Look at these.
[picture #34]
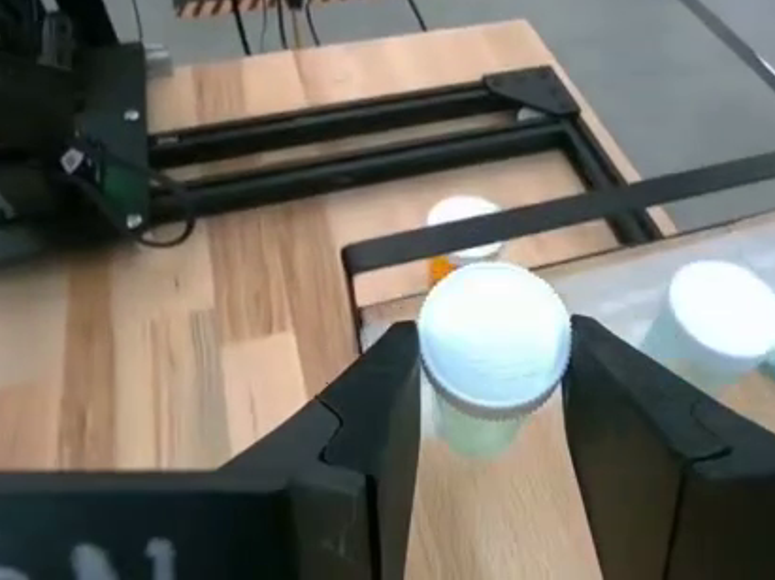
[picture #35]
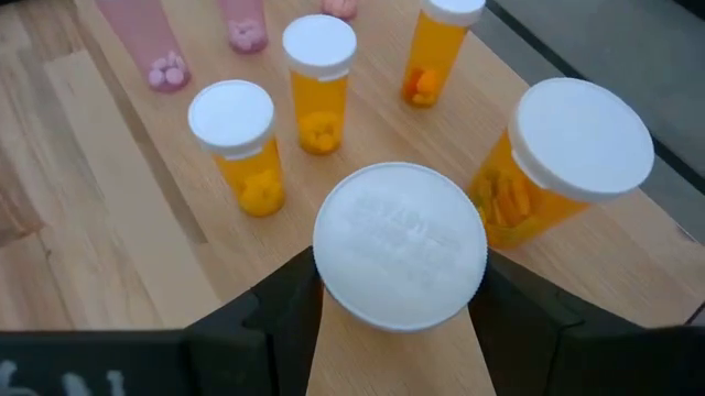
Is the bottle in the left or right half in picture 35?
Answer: left
